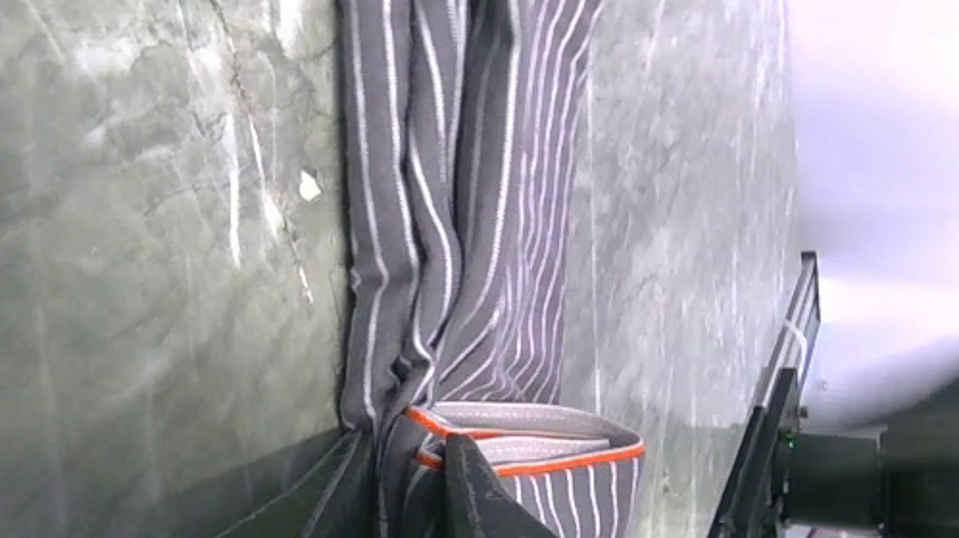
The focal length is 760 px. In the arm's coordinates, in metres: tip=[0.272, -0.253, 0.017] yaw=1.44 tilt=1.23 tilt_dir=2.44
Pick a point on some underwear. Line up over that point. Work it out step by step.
Underwear: pixel (487, 181)
Spot straight below the gripper: (405, 447)
Offset right in the picture ≈ 0.016 m
Offset up in the picture ≈ 0.056 m
Picture right, in the arm's axes = (cos(yaw), sin(yaw)) = (cos(1.44), sin(1.44)) = (0.130, 0.991)
Picture up, in the arm's axes = (-sin(yaw), cos(yaw)) = (-0.991, 0.130)
Move = offset right * picture right + offset up * picture up = 0.016 * (0.130, 0.991) + 0.056 * (-0.991, 0.130) = (-0.053, 0.023) m
Target = tip + move = (0.272, -0.253) + (-0.053, 0.023) = (0.219, -0.230) m
Distance to move = sqrt((-0.053)^2 + 0.023^2) = 0.058 m
Lined up to begin with (within 0.02 m)? 0.058 >= 0.02, so no
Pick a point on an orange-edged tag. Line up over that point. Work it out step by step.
Orange-edged tag: pixel (525, 446)
Spot straight below the gripper: (405, 447)
Offset right in the picture ≈ 0.027 m
Offset up in the picture ≈ -0.001 m
Picture right, in the arm's axes = (cos(yaw), sin(yaw)) = (cos(1.44), sin(1.44)) = (0.130, 0.991)
Picture up, in the arm's axes = (-sin(yaw), cos(yaw)) = (-0.991, 0.130)
Move = offset right * picture right + offset up * picture up = 0.027 * (0.130, 0.991) + (-0.001) * (-0.991, 0.130) = (0.005, 0.027) m
Target = tip + move = (0.272, -0.253) + (0.005, 0.027) = (0.277, -0.226) m
Distance to move = sqrt(0.005^2 + 0.027^2) = 0.027 m
Lined up to begin with (within 0.02 m)? 0.027 >= 0.02, so no
